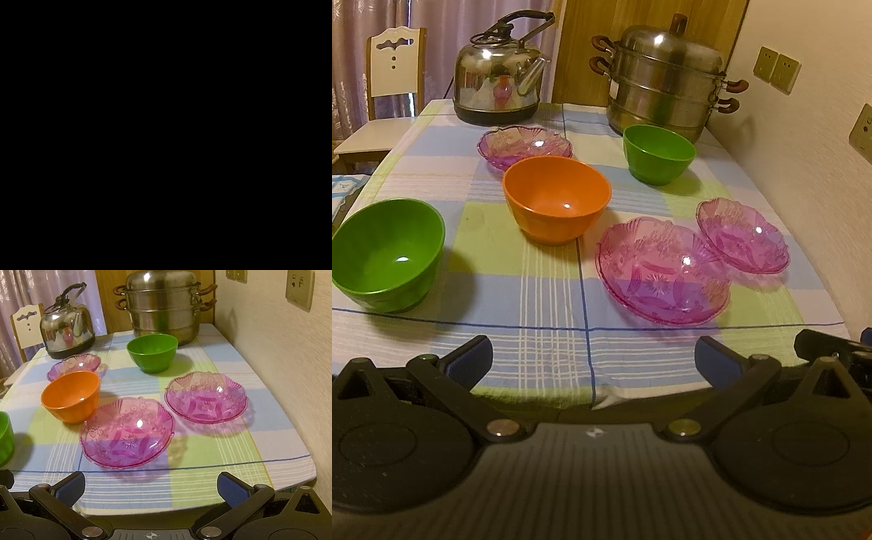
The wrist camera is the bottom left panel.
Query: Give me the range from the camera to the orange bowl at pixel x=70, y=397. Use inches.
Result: 19.0
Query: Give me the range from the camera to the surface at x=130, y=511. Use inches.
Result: 10.9
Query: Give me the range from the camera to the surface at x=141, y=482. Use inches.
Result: 12.5
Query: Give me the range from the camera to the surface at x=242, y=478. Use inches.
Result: 12.2
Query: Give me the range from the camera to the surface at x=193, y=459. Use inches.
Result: 13.7
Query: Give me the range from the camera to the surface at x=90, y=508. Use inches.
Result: 11.1
